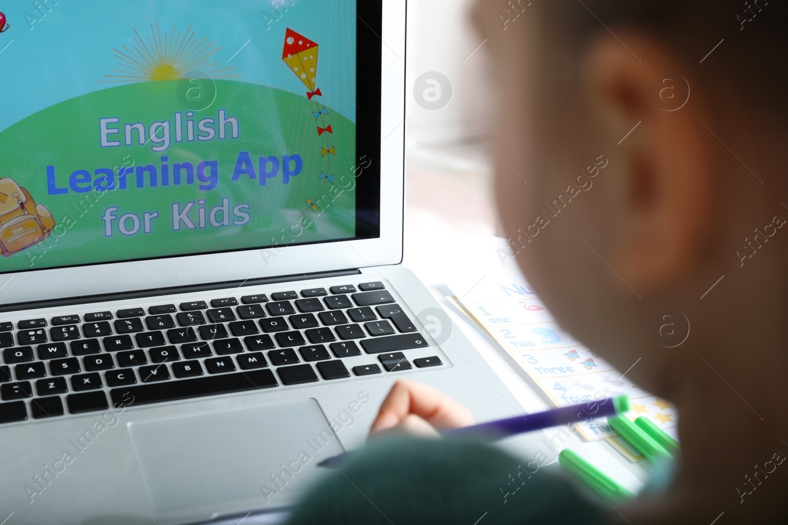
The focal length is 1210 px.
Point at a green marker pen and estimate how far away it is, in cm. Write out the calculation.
Position in the image: (593, 476)
Edges: (559, 453), (629, 499)
Apparent size = √((629 − 559)² + (499 − 453)²) = 84 px
Real size ≈ 4.2 cm
Depth = focal length × real size ÷ apparent size = 1210 × 4.2 ÷ 84 = 60.5 cm
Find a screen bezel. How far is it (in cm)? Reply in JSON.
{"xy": [144, 269], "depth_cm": 77.1}
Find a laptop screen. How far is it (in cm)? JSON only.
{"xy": [144, 113], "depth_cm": 75.4}
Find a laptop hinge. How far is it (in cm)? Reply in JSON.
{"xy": [155, 291], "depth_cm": 77.1}
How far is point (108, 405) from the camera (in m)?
0.65
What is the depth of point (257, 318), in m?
0.73
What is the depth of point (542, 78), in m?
0.42
